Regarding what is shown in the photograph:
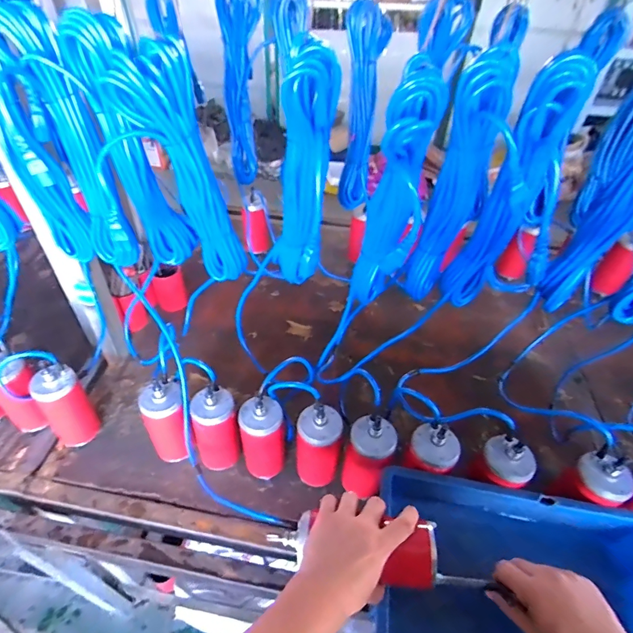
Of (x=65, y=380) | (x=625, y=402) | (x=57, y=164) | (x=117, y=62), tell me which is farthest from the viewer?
(x=625, y=402)

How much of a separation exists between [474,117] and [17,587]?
5.677ft

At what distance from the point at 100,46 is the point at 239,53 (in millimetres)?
401

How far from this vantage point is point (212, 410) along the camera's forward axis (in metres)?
0.67

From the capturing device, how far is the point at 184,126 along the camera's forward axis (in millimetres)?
509

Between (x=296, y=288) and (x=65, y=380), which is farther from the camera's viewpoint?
(x=296, y=288)

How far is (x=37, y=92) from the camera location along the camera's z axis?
491 mm

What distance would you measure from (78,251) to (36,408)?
304 millimetres

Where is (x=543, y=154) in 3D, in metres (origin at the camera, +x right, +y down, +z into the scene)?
(0.249, -0.179, 0.466)

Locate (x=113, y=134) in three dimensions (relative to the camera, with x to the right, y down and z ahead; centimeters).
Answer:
(-26.8, -24.0, 52.0)

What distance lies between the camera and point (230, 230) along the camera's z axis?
646 millimetres

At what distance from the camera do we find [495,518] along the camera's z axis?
2.176 feet

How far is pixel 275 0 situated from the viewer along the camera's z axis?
2.358ft

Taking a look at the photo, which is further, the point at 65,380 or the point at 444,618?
the point at 65,380

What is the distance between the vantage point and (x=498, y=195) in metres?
0.52

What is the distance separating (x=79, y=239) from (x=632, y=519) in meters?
0.97

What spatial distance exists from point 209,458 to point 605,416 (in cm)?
88.8

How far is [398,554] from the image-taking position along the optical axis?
490 millimetres

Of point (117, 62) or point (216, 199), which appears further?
point (216, 199)

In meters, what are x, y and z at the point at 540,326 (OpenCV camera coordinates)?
(0.588, 0.028, 1.098)

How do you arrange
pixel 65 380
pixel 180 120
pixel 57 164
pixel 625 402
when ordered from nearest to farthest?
1. pixel 180 120
2. pixel 57 164
3. pixel 65 380
4. pixel 625 402

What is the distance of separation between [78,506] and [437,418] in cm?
66.2

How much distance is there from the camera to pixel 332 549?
1.510 ft
